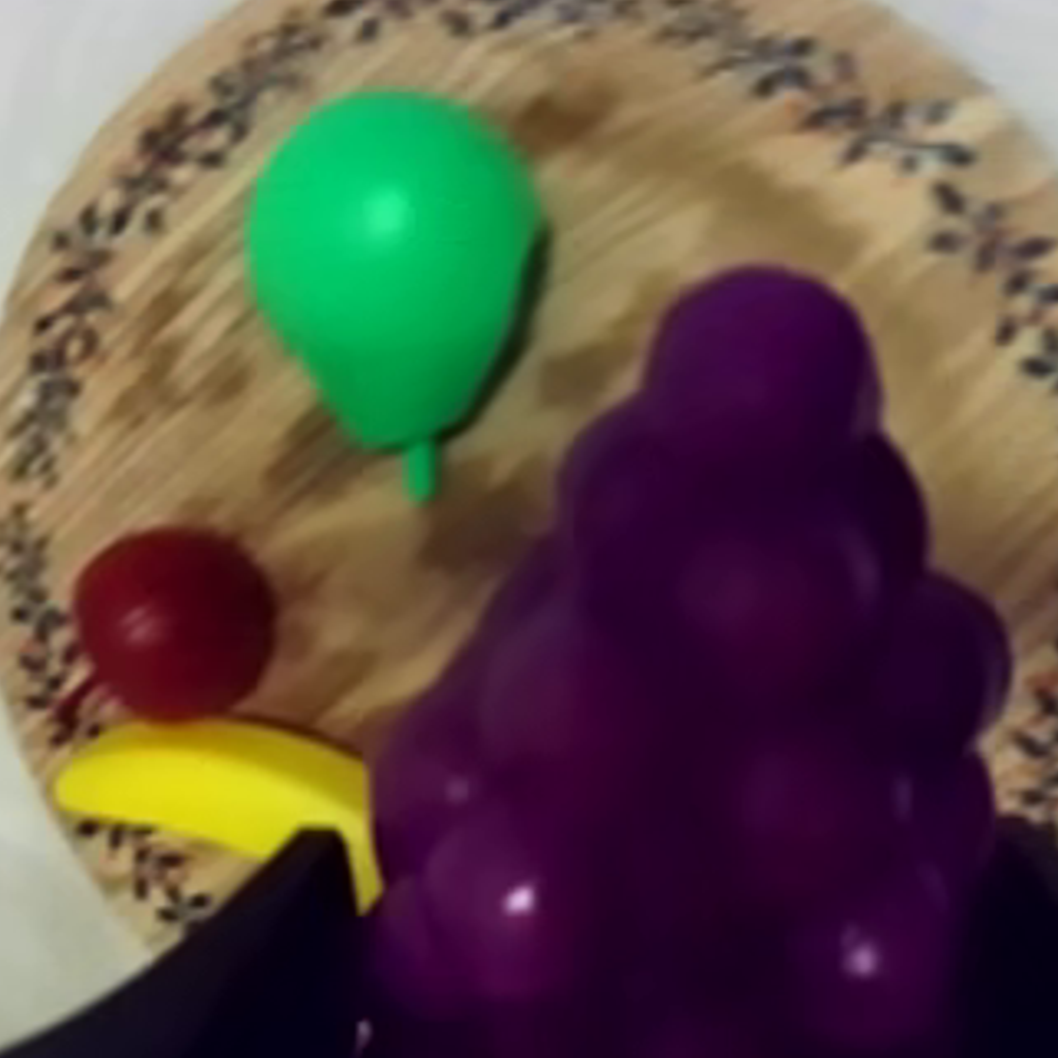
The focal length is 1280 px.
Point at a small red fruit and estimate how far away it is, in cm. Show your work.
Position in the image: (176, 617)
Opposite edges: (154, 528), (201, 717)
Apparent span = sqrt((201 - 154)**2 + (717 - 528)**2) = 195 px
Actual span ~ 4.9 cm
Distance = focal length * actual span / apparent span = 1280 * 4.9 / 195 = 32.2 cm
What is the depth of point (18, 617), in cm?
34.3
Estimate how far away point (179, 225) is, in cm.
31.4
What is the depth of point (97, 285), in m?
0.320
